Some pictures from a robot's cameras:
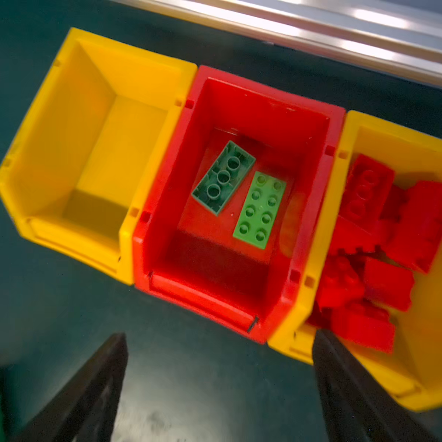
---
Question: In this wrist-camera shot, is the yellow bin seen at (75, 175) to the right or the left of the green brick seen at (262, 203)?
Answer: left

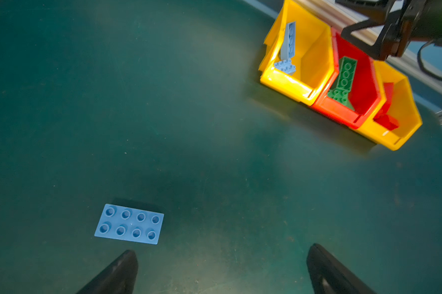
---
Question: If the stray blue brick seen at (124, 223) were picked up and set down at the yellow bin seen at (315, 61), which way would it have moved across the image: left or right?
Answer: right

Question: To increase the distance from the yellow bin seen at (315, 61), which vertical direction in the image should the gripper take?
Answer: down

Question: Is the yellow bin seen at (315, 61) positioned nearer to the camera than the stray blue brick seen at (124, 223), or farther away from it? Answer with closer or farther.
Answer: farther

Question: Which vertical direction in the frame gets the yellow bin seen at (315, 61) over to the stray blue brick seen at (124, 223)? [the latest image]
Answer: down

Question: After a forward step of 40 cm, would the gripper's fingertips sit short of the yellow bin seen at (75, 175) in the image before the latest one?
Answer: No

